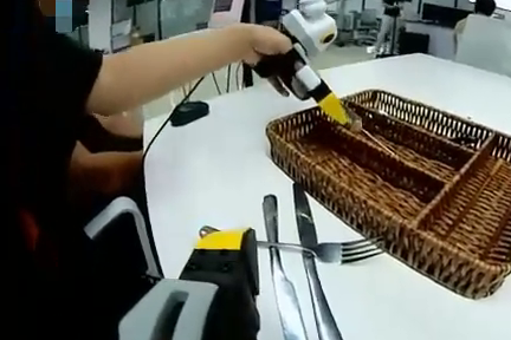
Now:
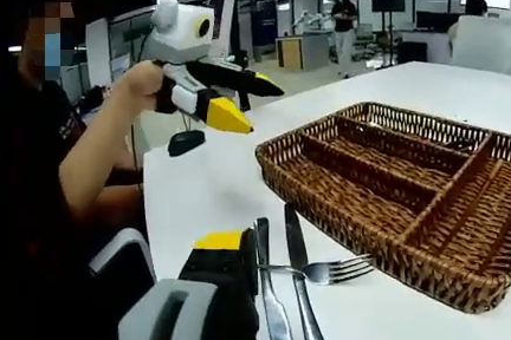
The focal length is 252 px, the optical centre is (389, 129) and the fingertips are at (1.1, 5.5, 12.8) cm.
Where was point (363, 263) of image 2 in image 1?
[372, 246]
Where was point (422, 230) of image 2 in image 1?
[430, 218]
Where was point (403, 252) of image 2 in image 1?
[415, 236]
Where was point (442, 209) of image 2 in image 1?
[448, 200]
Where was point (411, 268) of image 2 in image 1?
[419, 252]
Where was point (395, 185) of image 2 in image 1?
[405, 173]
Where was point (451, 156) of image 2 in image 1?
[457, 151]
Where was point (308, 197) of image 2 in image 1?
[321, 178]
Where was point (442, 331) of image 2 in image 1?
[445, 315]
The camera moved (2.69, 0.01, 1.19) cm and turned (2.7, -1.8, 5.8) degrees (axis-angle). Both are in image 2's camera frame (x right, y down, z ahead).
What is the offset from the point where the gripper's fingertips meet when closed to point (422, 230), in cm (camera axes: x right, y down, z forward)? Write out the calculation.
Match in image 1: (430, 218)
Lens distortion: small
With the camera's turn undone = (430, 218) rotated by (-2.7, 1.8, -5.8) degrees = (449, 227)
Disparity in x = 449 − 422 = 27 px
Pixels from centre = 449 − 389 = 60 px
Depth = (focal length × move right − pixels from centre × move ahead) / disparity = (252 × 2.69 − 60 × 1.19) / 27 = (677.88 − 71.4) / 27 = 606.48 / 27 = 22.5 cm
Right of the camera ≈ 3.2 cm
Down from the camera ≈ 9.8 cm
From the fingertips = (right, down, depth) − fingertips = (3.2, 9.8, 22.5) − (1.1, 5.5, 12.8) = (2.1, 4.3, 9.7) cm
Between the fingers? no
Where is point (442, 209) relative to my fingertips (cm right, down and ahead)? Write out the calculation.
Match in image 1: (448, 200)
Lens distortion: small
With the camera's turn undone = (448, 200) rotated by (-2.7, 1.8, -5.8) degrees = (465, 207)
Disparity in x = 465 − 442 = 23 px
Pixels from centre = 465 − 389 = 76 px
Depth = (focal length × move right − pixels from centre × move ahead) / disparity = (252 × 2.69 − 76 × 1.19) / 23 = (677.88 − 90.44) / 23 = 587.44 / 23 = 25.5 cm
Right of the camera ≈ 5.7 cm
Down from the camera ≈ 8.7 cm
From the fingertips = (right, down, depth) − fingertips = (5.7, 8.7, 25.5) − (1.1, 5.5, 12.8) = (4.6, 3.2, 12.7) cm
Between the fingers? no
